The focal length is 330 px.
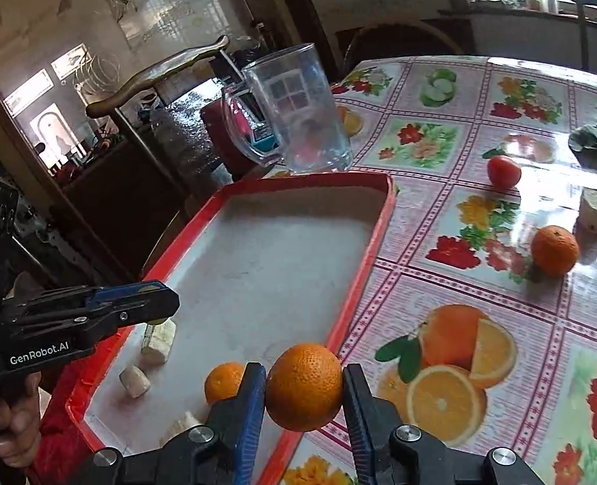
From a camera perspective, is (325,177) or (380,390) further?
(325,177)

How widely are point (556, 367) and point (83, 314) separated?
0.267 metres

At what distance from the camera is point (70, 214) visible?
989 millimetres

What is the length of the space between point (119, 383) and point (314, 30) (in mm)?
1872

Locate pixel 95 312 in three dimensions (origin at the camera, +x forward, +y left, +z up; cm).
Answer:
(14.8, 10.9, -3.4)

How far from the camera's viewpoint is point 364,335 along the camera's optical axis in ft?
0.665

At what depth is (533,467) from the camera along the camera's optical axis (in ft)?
0.330

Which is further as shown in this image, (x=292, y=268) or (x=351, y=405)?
(x=292, y=268)

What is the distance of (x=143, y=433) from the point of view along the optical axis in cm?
19.5

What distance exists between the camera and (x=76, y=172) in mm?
1018

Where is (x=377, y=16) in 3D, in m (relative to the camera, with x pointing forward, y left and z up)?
(1.414, -0.410, 1.244)

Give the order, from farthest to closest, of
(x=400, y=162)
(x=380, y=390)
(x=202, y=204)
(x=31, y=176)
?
(x=31, y=176)
(x=202, y=204)
(x=400, y=162)
(x=380, y=390)

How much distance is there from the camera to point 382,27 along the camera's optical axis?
56.96 inches

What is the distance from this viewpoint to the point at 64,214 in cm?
98.3

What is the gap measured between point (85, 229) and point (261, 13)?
51.39 inches

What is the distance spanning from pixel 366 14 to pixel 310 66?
1617 mm

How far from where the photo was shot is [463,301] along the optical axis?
0.193m

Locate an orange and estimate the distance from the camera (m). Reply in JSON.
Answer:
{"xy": [304, 387], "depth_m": 0.103}
